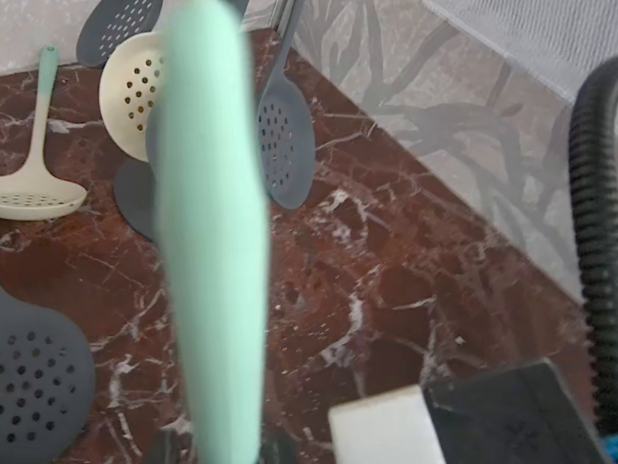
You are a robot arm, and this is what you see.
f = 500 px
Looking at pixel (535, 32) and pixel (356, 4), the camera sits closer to pixel (535, 32).
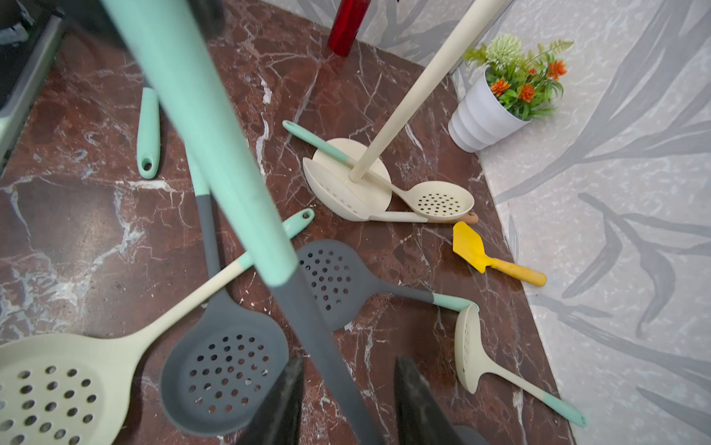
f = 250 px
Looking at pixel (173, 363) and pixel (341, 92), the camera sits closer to pixel (173, 363).
